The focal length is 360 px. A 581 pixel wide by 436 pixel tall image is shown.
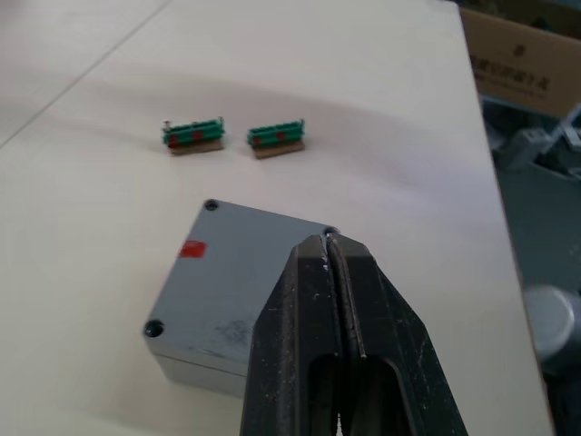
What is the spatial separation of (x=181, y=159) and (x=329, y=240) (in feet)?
0.710

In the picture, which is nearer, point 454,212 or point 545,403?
point 545,403

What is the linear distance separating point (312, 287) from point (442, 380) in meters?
0.027

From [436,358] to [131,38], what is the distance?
43.1cm

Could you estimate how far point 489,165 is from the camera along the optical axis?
0.311 m

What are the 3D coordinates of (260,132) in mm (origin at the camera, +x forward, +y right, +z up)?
(280, -24, 66)

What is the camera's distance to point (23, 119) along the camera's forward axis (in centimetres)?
28.1

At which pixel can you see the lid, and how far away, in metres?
[238, 290], 0.152 metres

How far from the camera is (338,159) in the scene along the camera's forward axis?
0.960ft

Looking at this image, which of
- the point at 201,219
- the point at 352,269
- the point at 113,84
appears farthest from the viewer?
the point at 113,84

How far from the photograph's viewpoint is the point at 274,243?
6.65 inches

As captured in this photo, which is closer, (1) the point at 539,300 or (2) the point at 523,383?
(2) the point at 523,383

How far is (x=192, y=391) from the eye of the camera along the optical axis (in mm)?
172

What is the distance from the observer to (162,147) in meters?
0.280

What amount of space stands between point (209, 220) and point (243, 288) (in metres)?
0.040

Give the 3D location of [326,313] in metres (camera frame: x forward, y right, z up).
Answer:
(0.064, 0.006, -0.017)

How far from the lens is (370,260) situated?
7.6 centimetres

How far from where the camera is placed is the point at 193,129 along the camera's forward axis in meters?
0.273
